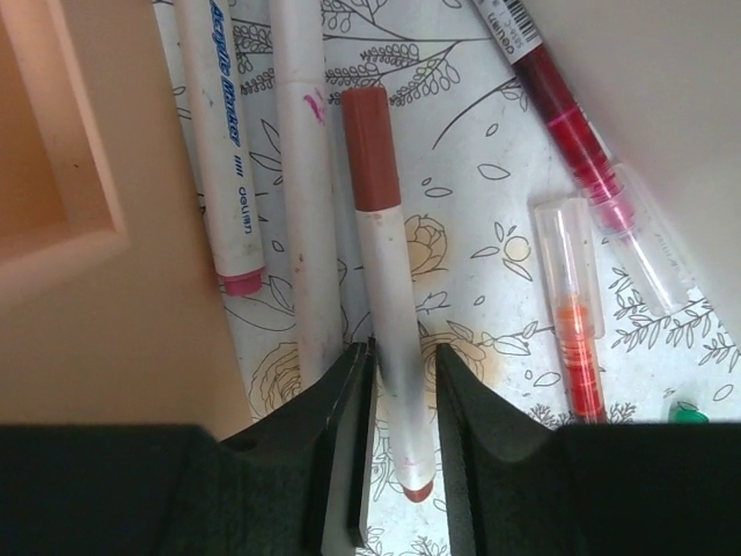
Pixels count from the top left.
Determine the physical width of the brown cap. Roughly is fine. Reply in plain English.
About 12 mm.
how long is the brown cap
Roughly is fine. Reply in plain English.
Around 30 mm, longest side.
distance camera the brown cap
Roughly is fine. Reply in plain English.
Roughly 122 mm.
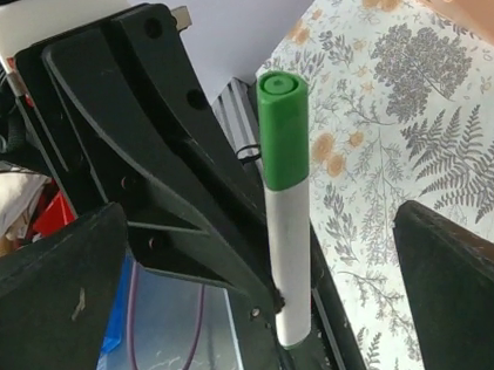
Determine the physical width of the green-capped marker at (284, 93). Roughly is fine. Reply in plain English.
About 11 mm.
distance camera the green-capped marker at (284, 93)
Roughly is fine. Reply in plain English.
Roughly 116 mm.
